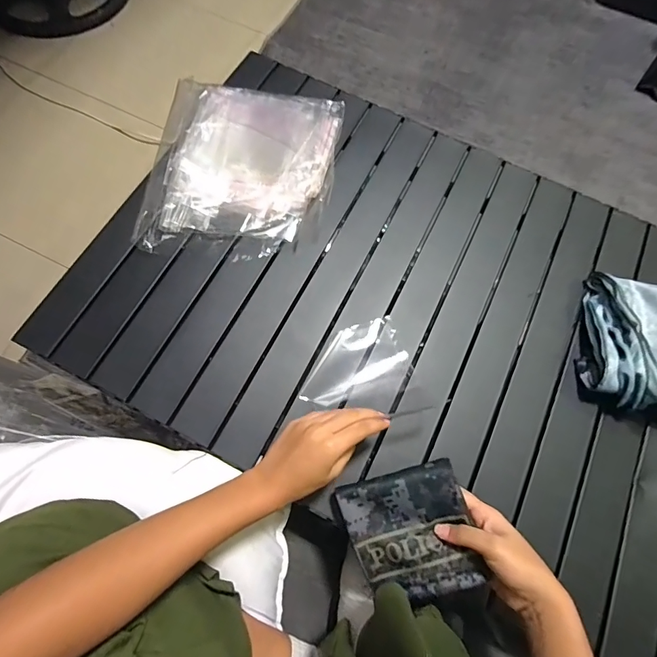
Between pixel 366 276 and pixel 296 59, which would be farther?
pixel 296 59

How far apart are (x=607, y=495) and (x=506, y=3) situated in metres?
1.653

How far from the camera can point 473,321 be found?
0.546 m

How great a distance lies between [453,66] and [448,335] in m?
1.208

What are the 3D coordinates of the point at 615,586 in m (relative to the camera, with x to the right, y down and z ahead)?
(0.316, 0.285, 0.455)

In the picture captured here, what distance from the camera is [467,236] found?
1.940 ft

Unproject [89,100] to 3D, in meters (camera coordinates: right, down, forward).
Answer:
(-0.766, -0.730, 1.224)

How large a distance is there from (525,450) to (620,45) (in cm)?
167.1

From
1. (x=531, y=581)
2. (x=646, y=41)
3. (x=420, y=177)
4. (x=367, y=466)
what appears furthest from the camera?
(x=646, y=41)

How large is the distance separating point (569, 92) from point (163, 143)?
4.526ft

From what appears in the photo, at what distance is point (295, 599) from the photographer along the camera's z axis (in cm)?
46.2

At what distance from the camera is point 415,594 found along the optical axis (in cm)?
39.5

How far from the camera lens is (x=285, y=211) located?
21.90 inches

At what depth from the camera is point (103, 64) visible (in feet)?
4.100

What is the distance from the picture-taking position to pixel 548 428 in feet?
1.662

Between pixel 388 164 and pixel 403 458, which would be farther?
pixel 388 164

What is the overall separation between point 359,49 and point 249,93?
91.8 cm

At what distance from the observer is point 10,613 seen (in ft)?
0.764

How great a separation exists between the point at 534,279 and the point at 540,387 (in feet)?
0.513

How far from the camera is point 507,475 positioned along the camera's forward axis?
484mm

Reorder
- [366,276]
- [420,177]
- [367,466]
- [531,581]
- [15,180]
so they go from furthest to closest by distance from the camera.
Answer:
[15,180] > [420,177] > [366,276] > [367,466] > [531,581]

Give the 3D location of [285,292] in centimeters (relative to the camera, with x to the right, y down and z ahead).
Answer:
(-6.0, -4.9, 53.0)
